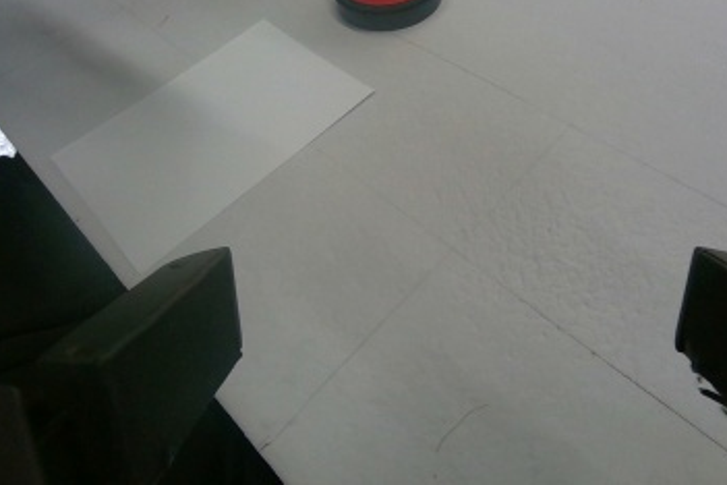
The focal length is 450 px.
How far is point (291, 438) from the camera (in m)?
0.163
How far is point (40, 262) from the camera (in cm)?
21.3
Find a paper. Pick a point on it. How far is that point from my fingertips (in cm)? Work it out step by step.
Where the fingertips would meet: at (451, 261), depth ≈ 11.2 cm
Paper: at (179, 154), depth ≈ 23.8 cm
Forward = object depth − fingertip depth = 23.8 − 11.2 = 12.6 cm
Right of the fingertips ≈ -13.4 cm
Down from the fingertips ≈ -5.0 cm
Straight-line distance = √(forward² + right² + down²) = √(12.6² + (-13.4)² + (-5.0)²) = 19.1 cm
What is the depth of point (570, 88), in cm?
23.8
